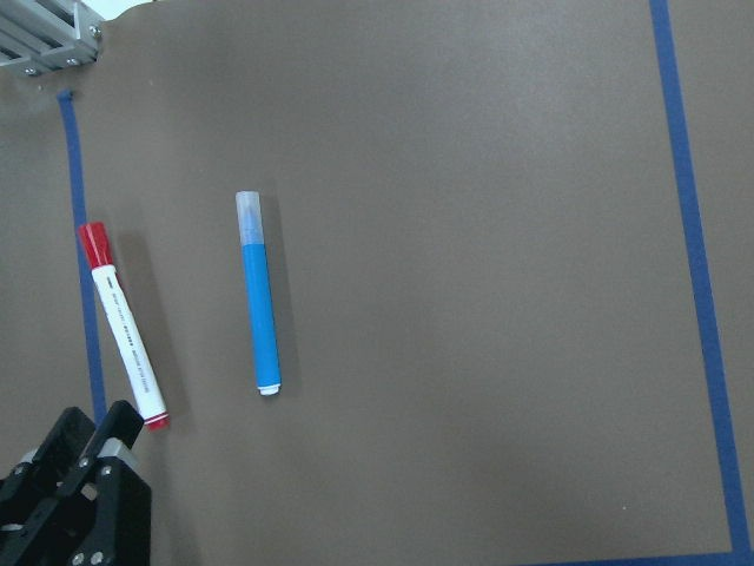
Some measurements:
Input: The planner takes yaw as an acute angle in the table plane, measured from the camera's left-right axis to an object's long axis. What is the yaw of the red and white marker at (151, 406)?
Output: 67°
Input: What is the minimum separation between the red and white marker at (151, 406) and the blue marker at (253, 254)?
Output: 6.8 centimeters
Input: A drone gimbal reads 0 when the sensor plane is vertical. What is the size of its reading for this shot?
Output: 80°
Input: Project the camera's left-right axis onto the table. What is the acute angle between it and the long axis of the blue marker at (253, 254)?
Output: 82°
